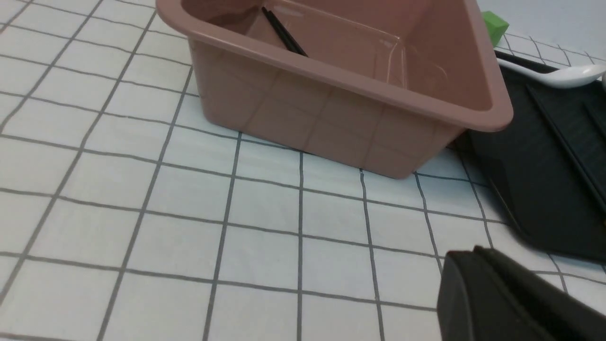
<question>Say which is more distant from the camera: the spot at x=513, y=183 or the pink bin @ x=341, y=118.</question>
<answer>The spot at x=513, y=183.</answer>
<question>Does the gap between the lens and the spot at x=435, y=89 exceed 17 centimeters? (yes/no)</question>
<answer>Yes.</answer>
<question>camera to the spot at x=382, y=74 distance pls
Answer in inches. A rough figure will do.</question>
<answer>About 18 inches.</answer>
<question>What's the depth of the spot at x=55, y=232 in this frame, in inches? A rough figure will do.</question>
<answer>About 9 inches.</answer>
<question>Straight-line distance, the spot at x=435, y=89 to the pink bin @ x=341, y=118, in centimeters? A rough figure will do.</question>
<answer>About 13 centimeters.</answer>
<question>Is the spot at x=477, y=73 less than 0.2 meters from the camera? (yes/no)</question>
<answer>No.</answer>
